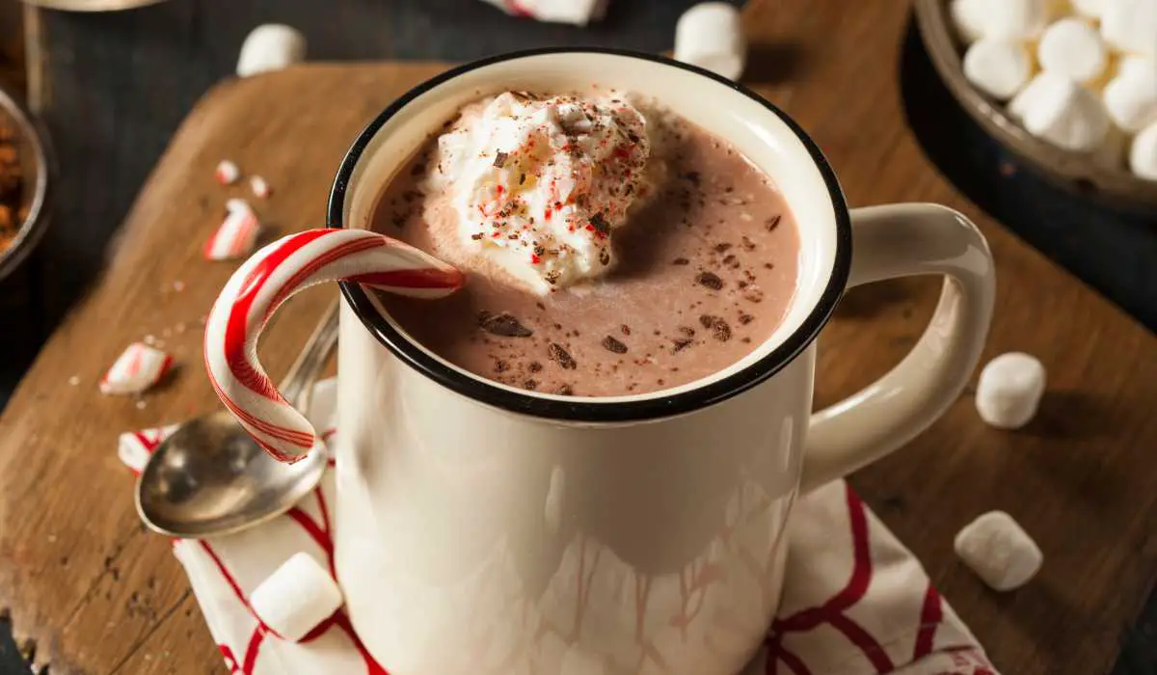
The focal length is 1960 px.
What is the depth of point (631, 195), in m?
0.332
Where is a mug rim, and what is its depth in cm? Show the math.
Location: (590, 404)
Opposite edges: (326, 224), (835, 298)
Apparent size = √((835 - 326)² + (298 - 224)²) = 514 px
Real size ≈ 7.8 cm
Depth = focal length × real size / apparent size = 1960 × 7.8 / 514 = 29.7 cm
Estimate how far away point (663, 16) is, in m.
0.581
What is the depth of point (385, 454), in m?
0.323
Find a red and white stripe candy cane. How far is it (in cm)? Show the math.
Location: (272, 292)
Opposite edges: (219, 396), (386, 236)
Apparent size = √((386 - 219)² + (396 - 236)²) = 231 px
Real size ≈ 3.5 cm
Depth = focal length × real size / apparent size = 1960 × 3.5 / 231 = 29.7 cm
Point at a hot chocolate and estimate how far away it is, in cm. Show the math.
Location: (652, 260)
Opposite edges: (381, 299), (797, 250)
Apparent size = √((797 - 381)² + (299 - 250)²) = 419 px
Real size ≈ 6.9 cm
Depth = focal length × real size / apparent size = 1960 × 6.9 / 419 = 32.3 cm
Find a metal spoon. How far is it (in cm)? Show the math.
Location: (231, 463)
Opposite edges: (155, 530), (336, 340)
Apparent size = √((336 - 155)² + (530 - 340)²) = 262 px
Real size ≈ 5.2 cm
Depth = focal length × real size / apparent size = 1960 × 5.2 / 262 = 38.9 cm
